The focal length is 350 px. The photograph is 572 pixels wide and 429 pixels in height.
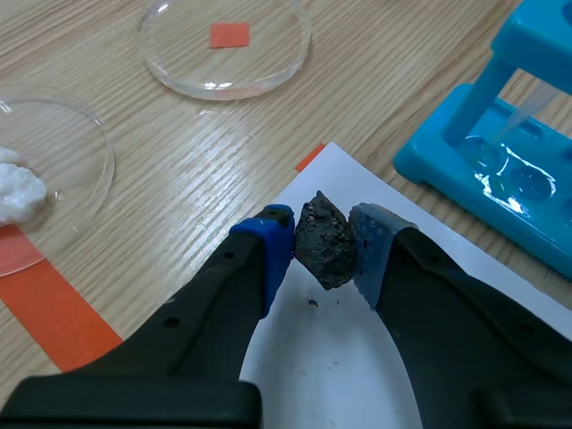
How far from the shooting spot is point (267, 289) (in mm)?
117

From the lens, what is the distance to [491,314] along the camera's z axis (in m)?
0.07

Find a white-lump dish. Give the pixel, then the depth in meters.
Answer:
(72, 144), 0.160 meters

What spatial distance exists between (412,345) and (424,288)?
0.02 m

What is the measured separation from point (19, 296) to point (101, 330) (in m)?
0.04

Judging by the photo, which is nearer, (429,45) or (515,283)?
(515,283)

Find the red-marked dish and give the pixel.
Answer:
(183, 49)

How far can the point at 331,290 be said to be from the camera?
13.4 cm

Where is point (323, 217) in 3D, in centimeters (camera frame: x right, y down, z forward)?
(1.2, -0.1, 12.8)

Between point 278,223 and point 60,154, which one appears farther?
point 60,154

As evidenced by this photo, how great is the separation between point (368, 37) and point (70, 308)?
0.653ft

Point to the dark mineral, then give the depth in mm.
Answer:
(326, 239), 127 mm

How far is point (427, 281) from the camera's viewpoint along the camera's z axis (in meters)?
0.09

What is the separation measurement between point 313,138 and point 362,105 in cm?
3.4

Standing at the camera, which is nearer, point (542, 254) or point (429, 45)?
point (542, 254)

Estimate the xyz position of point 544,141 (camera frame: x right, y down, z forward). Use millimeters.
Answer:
(111, -35, 151)

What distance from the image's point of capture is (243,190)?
15.3cm

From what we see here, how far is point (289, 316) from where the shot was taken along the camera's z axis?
0.13 metres

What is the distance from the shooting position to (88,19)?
0.649 ft

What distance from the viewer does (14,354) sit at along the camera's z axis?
0.12m
